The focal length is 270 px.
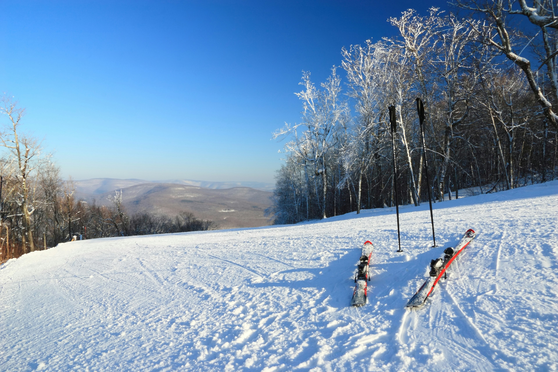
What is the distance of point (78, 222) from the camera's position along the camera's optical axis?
147 feet

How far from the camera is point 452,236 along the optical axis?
5520mm

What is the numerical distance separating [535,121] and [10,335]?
98.5ft

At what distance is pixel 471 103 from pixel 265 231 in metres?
17.4

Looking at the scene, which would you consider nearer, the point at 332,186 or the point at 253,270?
the point at 253,270

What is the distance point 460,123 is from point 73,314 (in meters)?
22.1

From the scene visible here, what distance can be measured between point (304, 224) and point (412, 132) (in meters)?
11.6

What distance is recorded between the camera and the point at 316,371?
2.63m

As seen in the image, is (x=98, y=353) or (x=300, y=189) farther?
(x=300, y=189)

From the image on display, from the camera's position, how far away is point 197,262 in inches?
291

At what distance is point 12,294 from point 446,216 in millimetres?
12981

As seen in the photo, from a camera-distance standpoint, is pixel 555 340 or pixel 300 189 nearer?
pixel 555 340

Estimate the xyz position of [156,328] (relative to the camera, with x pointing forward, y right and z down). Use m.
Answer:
(3.98, -1.84, 2.14)

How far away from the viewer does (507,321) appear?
2.75 metres

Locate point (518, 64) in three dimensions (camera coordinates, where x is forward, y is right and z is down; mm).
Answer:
(9531, 8627, -4370)

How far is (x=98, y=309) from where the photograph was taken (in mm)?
5191

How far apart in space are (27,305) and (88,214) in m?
52.3

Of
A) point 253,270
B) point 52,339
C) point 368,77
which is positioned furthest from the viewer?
point 368,77

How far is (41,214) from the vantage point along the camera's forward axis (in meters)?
33.6

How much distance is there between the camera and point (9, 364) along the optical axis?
3.67 metres

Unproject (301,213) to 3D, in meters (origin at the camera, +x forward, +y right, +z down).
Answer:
(35.78, 3.05, 3.74)

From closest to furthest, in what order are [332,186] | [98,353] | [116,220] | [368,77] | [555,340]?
1. [555,340]
2. [98,353]
3. [368,77]
4. [332,186]
5. [116,220]

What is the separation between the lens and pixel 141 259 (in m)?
8.74
